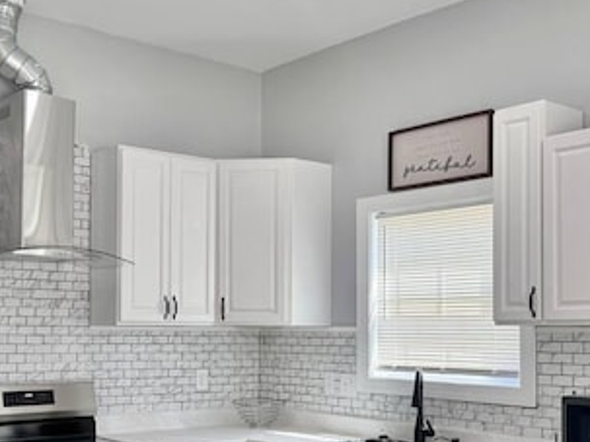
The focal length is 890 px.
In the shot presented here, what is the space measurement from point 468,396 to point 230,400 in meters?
1.55

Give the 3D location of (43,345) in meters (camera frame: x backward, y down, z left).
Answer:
(-4.37, 0.62, 1.26)

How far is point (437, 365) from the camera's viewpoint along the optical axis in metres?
4.43

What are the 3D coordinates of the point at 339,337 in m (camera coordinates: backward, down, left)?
(-4.90, 0.64, -0.24)

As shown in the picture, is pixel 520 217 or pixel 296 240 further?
pixel 296 240

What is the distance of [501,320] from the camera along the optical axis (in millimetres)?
3765

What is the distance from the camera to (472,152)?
433 cm

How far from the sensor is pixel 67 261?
173 inches

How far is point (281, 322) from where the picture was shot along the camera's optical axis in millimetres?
4690

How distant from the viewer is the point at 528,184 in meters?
3.72

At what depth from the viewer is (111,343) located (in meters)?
4.64

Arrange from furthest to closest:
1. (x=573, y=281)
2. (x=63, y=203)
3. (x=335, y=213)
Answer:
(x=335, y=213)
(x=63, y=203)
(x=573, y=281)

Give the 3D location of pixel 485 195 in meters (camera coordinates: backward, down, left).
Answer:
(-4.24, -0.11, -0.87)

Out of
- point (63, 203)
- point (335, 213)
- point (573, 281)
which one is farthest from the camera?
point (335, 213)

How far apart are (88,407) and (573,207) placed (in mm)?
2501

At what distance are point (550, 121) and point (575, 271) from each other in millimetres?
635

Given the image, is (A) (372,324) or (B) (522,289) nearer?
(B) (522,289)

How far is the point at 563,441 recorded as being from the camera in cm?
336

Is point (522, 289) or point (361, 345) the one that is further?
point (361, 345)

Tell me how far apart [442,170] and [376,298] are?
2.55 ft

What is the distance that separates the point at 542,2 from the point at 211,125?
1958 mm

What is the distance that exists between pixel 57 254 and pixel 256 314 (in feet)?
3.78

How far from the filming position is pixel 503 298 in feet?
12.4
